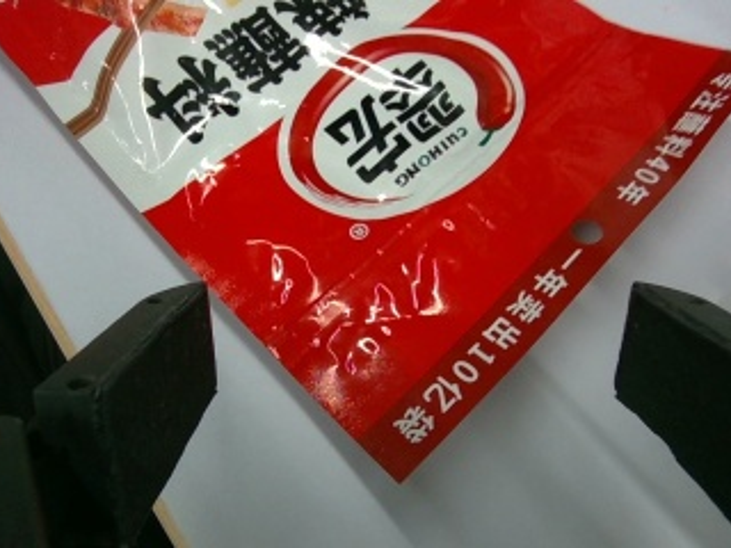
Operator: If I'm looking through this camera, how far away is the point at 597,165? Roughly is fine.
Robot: Roughly 14 centimetres
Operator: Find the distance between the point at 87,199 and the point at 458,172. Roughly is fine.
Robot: Roughly 11 centimetres
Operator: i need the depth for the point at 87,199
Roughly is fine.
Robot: Roughly 16 centimetres
